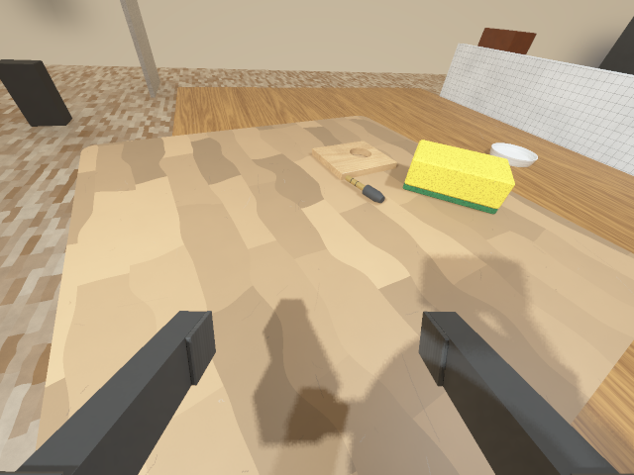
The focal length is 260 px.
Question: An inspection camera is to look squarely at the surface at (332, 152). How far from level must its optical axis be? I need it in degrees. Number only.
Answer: 90

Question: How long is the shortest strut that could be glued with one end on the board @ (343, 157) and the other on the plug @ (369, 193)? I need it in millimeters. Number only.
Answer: 5

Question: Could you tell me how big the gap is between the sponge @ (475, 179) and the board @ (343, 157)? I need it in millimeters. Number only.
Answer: 17

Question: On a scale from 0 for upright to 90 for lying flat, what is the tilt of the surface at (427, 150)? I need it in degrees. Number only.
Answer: 90

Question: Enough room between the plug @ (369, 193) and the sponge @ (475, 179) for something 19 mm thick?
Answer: yes

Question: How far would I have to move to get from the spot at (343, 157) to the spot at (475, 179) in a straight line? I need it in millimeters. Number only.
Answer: 146

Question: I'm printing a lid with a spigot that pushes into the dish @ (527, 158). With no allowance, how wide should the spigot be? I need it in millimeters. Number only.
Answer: 58

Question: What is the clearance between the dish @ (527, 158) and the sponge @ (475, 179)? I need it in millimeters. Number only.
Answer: 92

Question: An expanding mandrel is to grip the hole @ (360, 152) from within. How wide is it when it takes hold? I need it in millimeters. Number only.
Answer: 29

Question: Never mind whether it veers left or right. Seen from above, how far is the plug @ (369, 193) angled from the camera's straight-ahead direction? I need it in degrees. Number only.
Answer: 43

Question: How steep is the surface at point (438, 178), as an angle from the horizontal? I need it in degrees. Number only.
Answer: 90

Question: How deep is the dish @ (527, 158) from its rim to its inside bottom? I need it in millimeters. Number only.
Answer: 9

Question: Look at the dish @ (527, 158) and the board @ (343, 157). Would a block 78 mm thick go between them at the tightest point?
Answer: yes

